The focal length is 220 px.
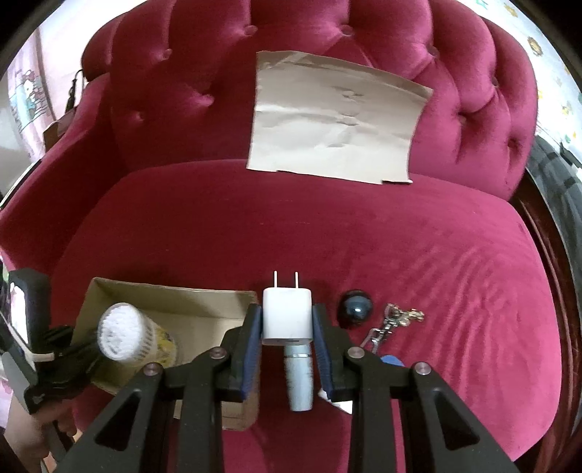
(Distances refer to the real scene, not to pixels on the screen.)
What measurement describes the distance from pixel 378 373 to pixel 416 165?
1.483 ft

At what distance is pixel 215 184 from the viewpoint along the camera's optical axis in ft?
1.227

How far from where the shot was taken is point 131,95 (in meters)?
0.330

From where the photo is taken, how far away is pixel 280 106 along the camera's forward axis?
339 millimetres

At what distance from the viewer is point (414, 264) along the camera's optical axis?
0.270 metres

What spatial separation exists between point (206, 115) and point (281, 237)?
1.023 feet

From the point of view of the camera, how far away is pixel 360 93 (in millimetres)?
297

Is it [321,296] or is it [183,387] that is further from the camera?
[321,296]

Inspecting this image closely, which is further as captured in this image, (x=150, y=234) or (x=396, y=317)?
(x=150, y=234)

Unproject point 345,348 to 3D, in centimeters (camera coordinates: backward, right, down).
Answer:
(-8.2, 2.3, 3.9)

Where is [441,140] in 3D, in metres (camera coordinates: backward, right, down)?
(-0.336, 0.315, -0.228)

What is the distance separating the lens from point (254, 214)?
0.326 m

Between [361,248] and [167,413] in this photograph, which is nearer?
[167,413]

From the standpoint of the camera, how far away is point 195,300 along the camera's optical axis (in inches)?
7.92

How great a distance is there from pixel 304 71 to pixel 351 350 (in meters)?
0.388

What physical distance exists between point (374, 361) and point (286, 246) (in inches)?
9.05

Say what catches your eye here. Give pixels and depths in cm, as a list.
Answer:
- cardboard box (204,302): 20.4 cm
- red sofa seat (437,262): 26.8 cm

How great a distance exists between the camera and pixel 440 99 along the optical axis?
0.279m
